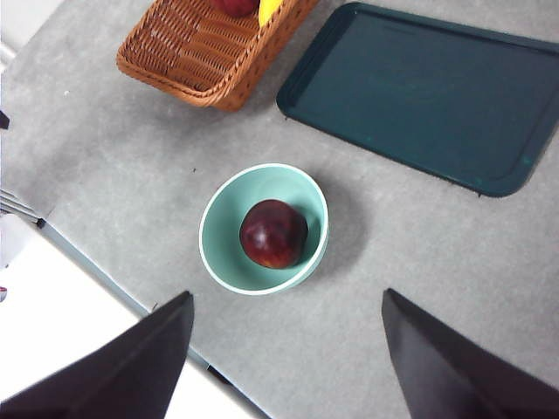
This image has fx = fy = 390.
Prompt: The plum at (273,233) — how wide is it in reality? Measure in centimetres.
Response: ~6.1 cm

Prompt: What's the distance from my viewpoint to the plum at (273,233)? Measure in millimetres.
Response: ~331 mm

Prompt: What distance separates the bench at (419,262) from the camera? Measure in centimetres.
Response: ~33.6 cm

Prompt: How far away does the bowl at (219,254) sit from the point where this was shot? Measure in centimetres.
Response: ~36.8 cm

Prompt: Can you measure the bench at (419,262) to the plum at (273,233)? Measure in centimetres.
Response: ~12.7 cm

